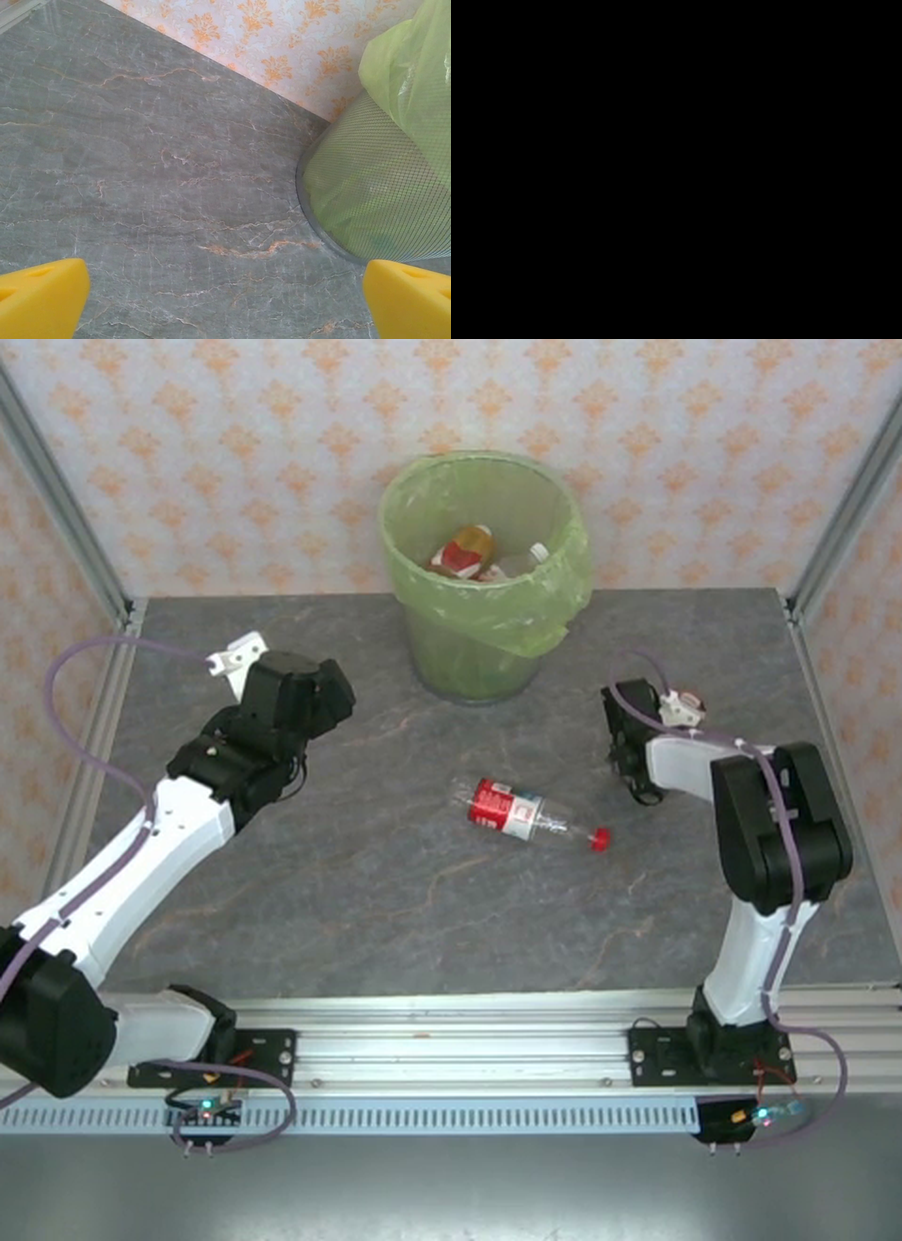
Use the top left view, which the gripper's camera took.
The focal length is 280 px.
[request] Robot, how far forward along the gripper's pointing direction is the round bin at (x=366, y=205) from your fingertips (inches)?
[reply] 8 inches
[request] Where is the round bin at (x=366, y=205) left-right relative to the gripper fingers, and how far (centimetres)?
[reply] right by 16 centimetres
